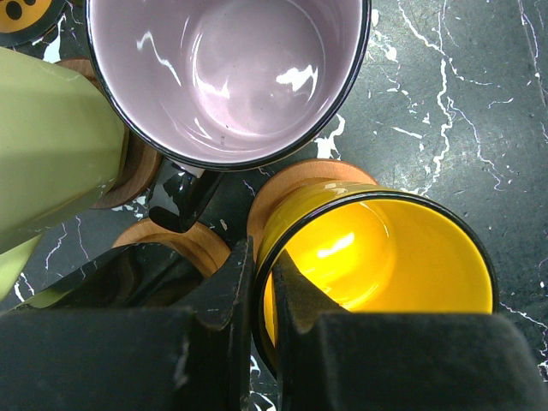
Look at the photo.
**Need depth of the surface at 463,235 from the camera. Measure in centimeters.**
Close to 11.8 centimeters.

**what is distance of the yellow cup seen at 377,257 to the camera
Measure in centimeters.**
It's roughly 17.6 centimeters from the lens.

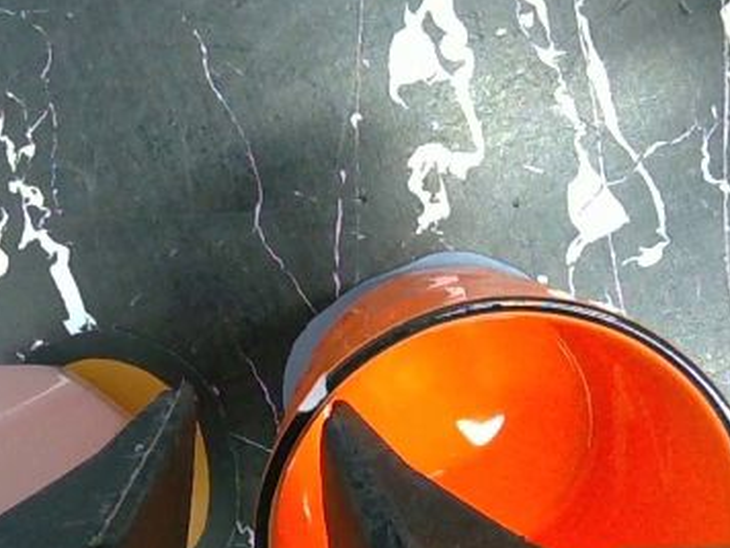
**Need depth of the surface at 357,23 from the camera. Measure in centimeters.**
Close to 21.6 centimeters.

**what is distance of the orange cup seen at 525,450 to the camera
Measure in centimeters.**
It's roughly 22.1 centimeters from the lens.

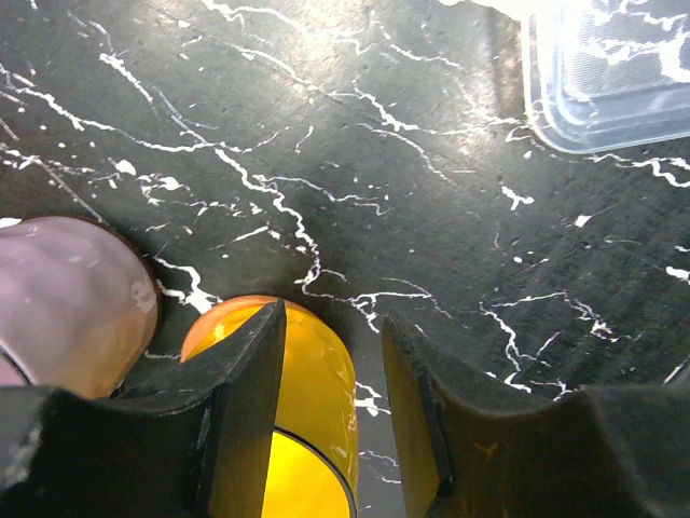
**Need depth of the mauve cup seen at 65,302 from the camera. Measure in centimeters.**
Close to 15.6 centimeters.

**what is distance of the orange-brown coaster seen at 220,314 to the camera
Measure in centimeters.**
It's roughly 21.4 centimeters from the lens.

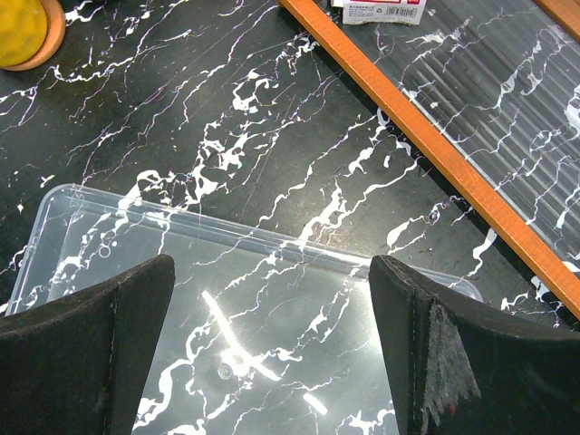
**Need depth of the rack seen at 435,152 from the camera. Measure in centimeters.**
Close to 28.7 centimeters.

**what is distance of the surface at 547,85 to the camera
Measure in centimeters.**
It's roughly 31.3 centimeters from the lens.

